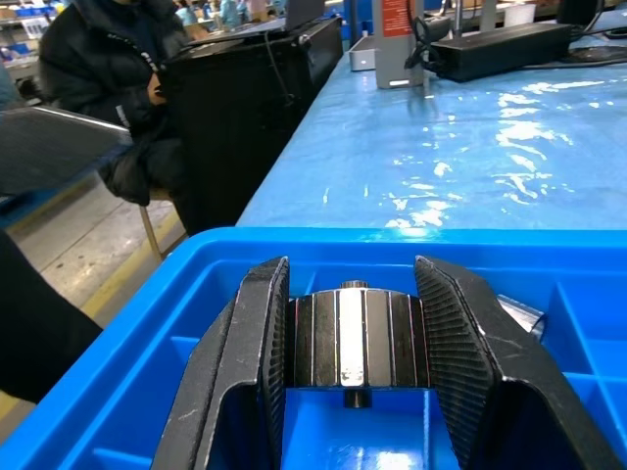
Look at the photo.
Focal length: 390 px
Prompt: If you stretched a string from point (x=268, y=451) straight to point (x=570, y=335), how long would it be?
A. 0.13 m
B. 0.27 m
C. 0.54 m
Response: A.

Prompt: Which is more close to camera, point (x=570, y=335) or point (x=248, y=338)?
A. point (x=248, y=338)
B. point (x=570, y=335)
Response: A.

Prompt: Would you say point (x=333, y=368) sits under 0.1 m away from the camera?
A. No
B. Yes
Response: B.

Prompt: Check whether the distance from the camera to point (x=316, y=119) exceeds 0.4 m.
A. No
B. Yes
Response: B.

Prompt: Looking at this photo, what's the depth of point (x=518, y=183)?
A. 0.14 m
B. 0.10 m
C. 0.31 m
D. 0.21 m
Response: C.

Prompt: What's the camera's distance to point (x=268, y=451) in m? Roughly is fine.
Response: 0.07 m.

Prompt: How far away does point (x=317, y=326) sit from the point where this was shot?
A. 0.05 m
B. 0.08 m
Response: B.

